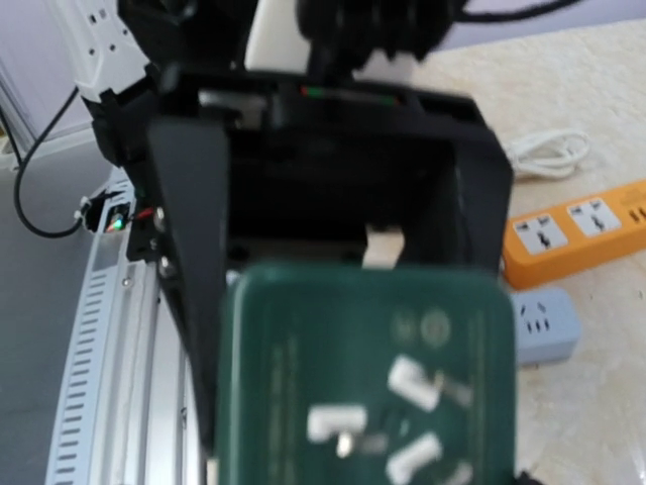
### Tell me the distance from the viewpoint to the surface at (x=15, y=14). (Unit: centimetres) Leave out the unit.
59.6

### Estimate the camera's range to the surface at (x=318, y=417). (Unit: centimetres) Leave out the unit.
8.4

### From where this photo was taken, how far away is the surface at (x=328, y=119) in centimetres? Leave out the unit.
13.6

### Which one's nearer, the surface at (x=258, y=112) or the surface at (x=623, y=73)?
surface at (x=258, y=112)

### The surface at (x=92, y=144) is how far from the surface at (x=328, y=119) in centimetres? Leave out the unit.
63.2

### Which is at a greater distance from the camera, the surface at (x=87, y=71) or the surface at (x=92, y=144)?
surface at (x=92, y=144)

